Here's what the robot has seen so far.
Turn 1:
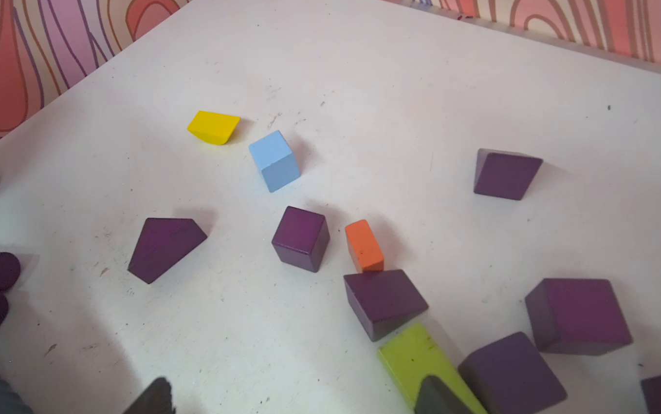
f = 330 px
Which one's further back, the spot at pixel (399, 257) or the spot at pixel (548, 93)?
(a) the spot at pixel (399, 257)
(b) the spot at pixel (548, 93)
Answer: b
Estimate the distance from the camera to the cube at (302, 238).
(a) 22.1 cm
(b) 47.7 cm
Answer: a
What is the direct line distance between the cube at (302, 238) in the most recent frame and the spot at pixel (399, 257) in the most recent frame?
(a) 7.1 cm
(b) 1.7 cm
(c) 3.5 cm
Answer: a
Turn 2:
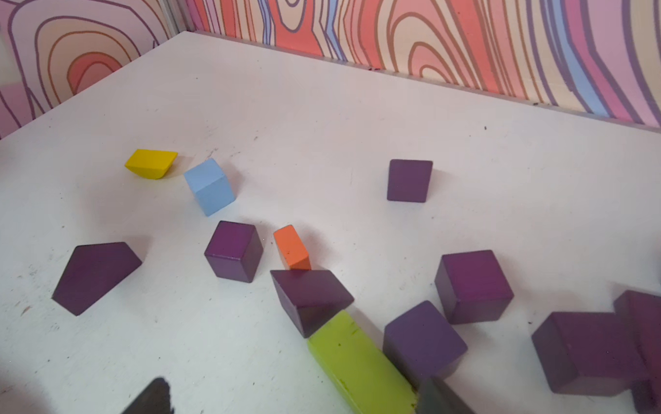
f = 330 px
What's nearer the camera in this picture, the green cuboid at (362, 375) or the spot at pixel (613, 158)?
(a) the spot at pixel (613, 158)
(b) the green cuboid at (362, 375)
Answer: b
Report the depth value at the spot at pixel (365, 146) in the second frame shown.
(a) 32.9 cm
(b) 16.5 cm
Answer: a
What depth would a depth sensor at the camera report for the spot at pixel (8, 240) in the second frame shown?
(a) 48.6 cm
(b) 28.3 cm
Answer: b
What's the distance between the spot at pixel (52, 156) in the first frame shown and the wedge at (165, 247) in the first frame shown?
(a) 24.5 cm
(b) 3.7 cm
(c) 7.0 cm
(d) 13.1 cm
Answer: a
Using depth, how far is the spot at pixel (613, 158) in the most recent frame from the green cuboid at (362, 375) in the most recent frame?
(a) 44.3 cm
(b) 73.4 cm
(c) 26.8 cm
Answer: c
